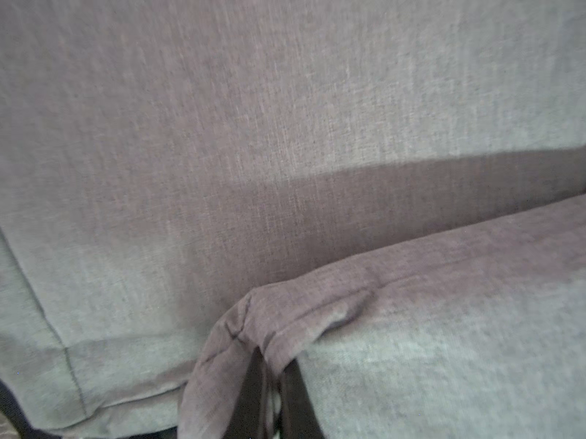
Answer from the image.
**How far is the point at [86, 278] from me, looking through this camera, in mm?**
124

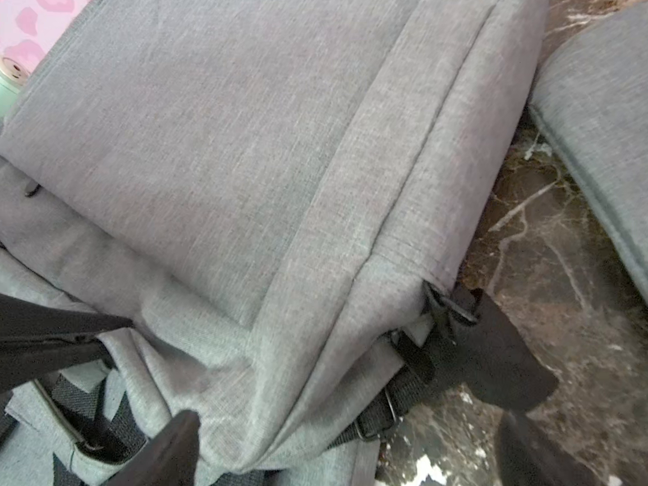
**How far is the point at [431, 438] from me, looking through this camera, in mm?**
193

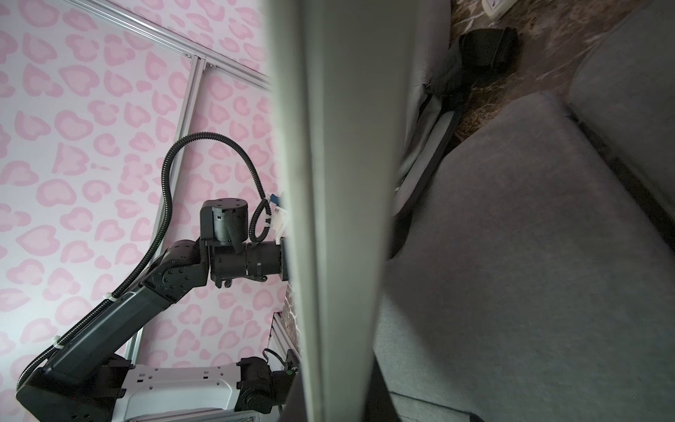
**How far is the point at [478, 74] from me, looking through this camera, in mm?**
289

